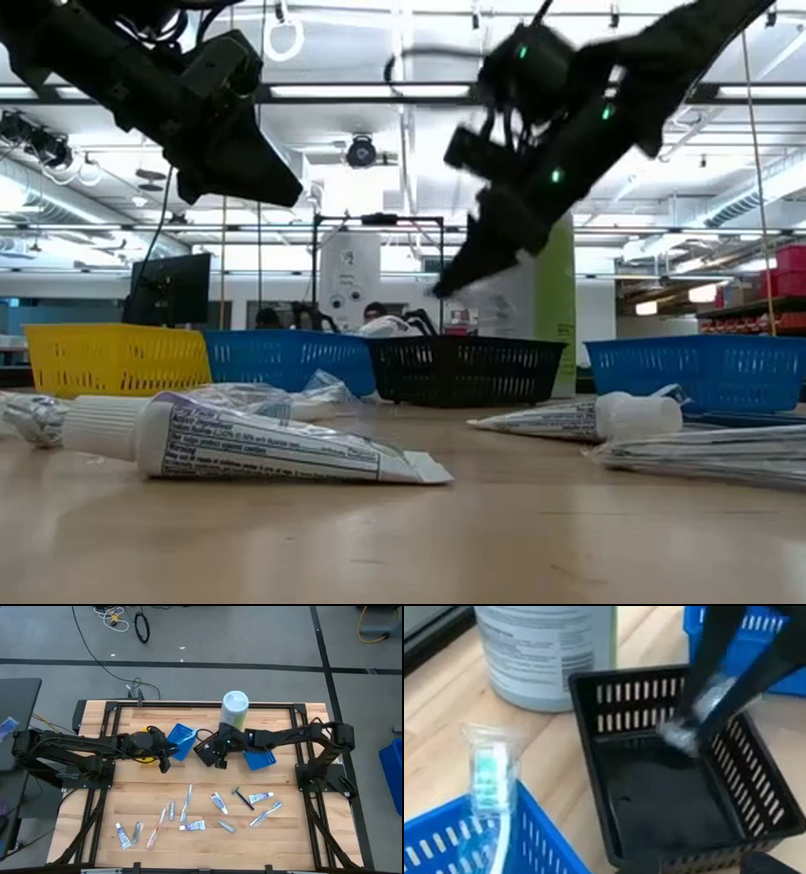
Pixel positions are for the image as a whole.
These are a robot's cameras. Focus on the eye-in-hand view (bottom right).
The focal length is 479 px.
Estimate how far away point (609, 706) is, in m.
0.35
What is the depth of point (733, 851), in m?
0.26
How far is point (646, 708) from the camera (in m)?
0.36
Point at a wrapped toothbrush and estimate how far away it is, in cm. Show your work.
Position in the image: (487, 838)
Opposite edges: (461, 843), (508, 846)
Size in pixels = √((508 − 461)² + (846 − 843)²) = 47 px
Real size ≈ 2.4 cm
Distance from the camera = focal length × real size / size in pixels = 479 × 2.4 / 47 = 24.5 cm
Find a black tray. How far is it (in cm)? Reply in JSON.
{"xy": [685, 795], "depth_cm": 33.4}
